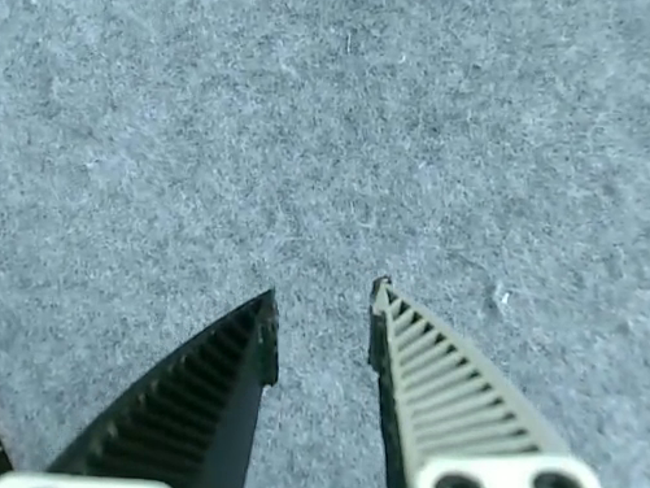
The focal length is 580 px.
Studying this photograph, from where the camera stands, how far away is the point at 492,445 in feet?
0.271

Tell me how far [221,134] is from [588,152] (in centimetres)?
10.9

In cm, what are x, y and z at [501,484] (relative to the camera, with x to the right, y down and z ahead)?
(2.2, 3.0, 7.5)

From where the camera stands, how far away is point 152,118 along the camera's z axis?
18.7cm

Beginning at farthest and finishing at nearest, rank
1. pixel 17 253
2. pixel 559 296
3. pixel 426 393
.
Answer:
pixel 17 253 > pixel 559 296 > pixel 426 393

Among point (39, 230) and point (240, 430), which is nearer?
point (240, 430)

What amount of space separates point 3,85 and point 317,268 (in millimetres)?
124

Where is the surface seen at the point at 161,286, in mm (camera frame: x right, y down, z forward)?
(-50, 13, 179)

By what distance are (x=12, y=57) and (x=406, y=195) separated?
5.55 inches

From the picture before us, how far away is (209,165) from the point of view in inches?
7.18

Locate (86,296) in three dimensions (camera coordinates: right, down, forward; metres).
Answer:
(-0.074, 0.016, 0.181)

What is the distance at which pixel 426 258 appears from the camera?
0.561ft

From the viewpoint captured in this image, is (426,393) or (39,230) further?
(39,230)

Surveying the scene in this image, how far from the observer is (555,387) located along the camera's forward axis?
0.531ft

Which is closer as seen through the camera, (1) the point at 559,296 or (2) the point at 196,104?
(1) the point at 559,296

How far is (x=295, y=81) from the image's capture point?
18.3cm

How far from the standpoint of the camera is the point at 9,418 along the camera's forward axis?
7.03 inches

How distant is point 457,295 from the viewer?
0.553 ft

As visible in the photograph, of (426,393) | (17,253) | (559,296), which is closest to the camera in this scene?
(426,393)

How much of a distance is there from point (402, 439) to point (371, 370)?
84mm

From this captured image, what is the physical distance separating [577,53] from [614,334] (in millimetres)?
81

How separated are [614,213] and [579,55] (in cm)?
4.8

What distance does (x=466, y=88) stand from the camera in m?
0.177
